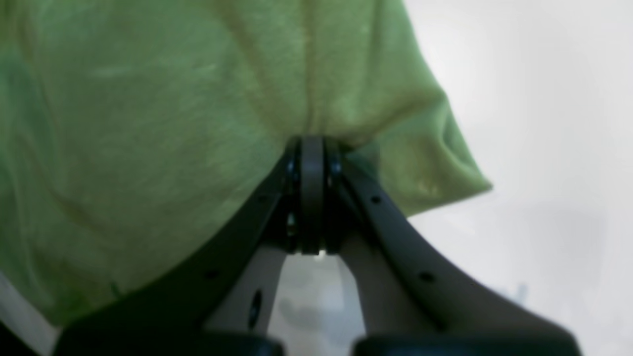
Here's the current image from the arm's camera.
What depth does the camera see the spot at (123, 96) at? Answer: 12.2 centimetres.
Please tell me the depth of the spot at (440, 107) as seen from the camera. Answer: 10.2 centimetres.
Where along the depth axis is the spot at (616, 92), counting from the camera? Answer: 9.2 centimetres.
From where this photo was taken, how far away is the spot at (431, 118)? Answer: 10.1 centimetres.
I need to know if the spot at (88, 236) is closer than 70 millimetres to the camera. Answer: No.
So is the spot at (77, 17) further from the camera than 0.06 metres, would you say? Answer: Yes.
